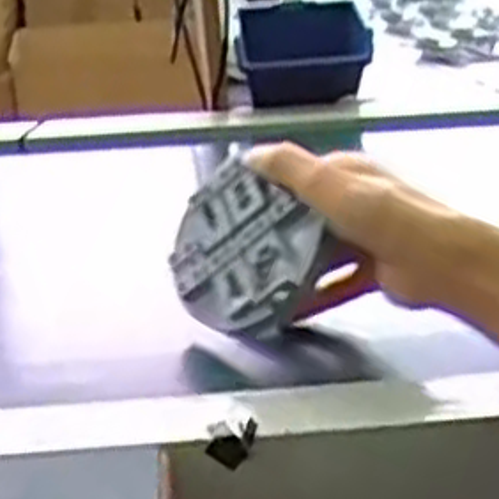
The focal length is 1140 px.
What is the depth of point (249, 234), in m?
0.600
